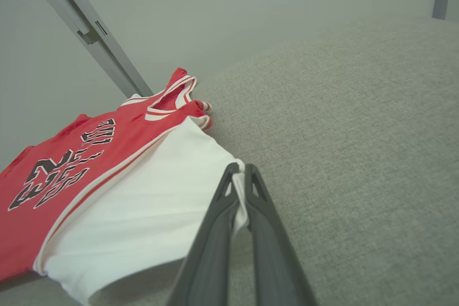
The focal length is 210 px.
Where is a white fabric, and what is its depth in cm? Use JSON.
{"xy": [133, 233], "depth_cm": 12.9}
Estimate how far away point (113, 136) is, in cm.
22.1
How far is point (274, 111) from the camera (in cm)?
19.6
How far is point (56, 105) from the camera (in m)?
0.609
